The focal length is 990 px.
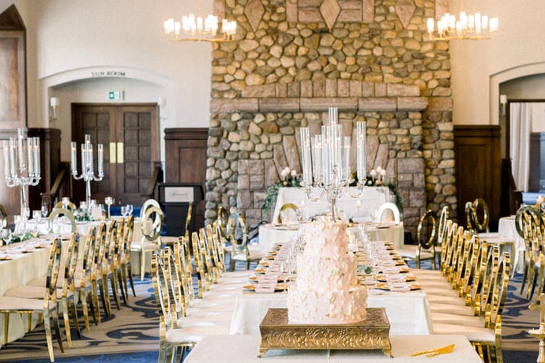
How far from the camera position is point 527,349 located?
24.0 ft

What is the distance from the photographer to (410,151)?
16.4 m

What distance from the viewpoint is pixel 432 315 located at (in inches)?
234

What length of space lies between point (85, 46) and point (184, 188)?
127 inches

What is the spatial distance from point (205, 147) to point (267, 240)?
24.2 ft

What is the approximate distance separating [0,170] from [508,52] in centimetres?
879

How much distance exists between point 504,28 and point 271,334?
47.0 feet

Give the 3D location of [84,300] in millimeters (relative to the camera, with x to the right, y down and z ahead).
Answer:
(-1579, 1000, 8340)

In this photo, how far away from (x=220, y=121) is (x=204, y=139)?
810mm

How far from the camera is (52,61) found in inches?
692

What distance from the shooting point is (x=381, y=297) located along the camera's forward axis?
18.0ft

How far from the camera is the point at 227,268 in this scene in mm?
10413

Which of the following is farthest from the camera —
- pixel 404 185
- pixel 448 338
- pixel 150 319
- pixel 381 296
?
pixel 404 185

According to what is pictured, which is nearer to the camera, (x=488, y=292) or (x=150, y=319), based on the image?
(x=488, y=292)

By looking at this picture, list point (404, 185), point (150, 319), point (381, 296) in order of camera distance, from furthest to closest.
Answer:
point (404, 185) > point (150, 319) > point (381, 296)

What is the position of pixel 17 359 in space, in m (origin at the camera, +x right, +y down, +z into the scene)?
(-1.85, 1.30, 7.22)

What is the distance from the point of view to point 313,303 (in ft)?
11.3

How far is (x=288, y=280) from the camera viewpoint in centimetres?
601

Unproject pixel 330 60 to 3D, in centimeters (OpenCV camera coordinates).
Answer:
(99, -205, 1683)

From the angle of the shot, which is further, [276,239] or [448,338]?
[276,239]

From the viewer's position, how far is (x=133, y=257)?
11.6 meters

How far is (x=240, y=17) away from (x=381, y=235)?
7.26 metres

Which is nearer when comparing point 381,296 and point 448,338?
point 448,338
